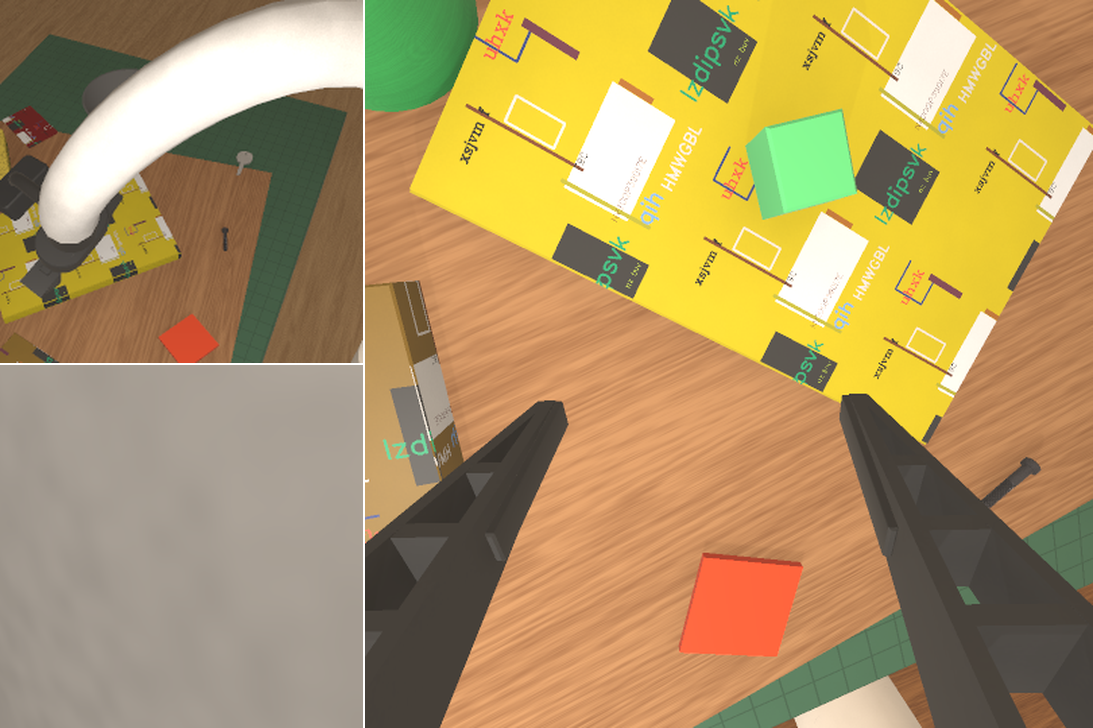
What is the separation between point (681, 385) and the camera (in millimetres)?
206

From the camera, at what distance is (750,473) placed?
0.729ft

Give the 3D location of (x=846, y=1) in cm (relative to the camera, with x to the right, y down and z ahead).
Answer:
(4.4, -13.7, 17.7)

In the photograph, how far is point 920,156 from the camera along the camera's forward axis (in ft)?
0.644

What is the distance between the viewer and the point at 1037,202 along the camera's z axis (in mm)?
213

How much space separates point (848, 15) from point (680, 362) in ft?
0.492

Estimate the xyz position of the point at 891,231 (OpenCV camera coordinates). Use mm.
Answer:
(69, -56, 200)

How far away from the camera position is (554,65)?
0.160 meters

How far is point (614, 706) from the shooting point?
23.1cm

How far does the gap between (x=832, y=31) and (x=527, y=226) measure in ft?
0.446

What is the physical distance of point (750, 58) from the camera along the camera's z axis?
17.4cm

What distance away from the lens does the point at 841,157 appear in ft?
0.527

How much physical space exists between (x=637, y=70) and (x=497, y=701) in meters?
0.276

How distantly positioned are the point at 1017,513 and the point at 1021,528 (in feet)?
0.035

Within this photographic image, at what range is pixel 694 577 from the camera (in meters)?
0.227

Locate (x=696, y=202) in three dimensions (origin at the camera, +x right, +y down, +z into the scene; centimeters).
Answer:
(-1.3, -6.2, 18.0)
